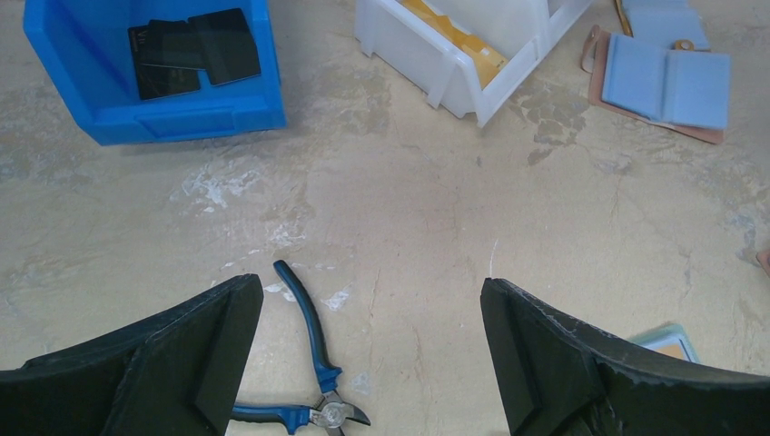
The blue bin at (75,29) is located 0.312 meters from the end effector's fingertips.
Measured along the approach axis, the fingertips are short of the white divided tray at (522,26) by 0.328 meters.
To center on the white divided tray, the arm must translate right.
